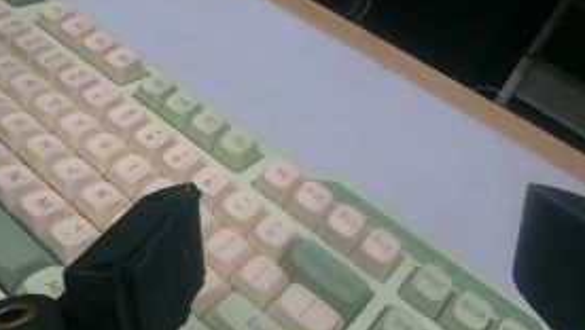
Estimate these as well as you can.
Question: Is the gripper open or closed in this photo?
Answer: The gripper is open, with a wide gap between its two dark fingers.

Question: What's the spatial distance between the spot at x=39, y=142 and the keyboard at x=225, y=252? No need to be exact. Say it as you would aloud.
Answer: ten centimetres

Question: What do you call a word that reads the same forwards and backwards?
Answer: A palindrome

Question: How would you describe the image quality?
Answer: The image is soft and slightly blurry, so many of the small markings are hard to read.

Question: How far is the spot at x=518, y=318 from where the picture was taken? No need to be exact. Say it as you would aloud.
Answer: nineteen centimetres

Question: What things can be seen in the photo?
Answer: A green and cream keyboard, a pale surface with a wooden edge, two dark gripper fingers and a dark background are in view.

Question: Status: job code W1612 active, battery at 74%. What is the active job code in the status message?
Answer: W1612

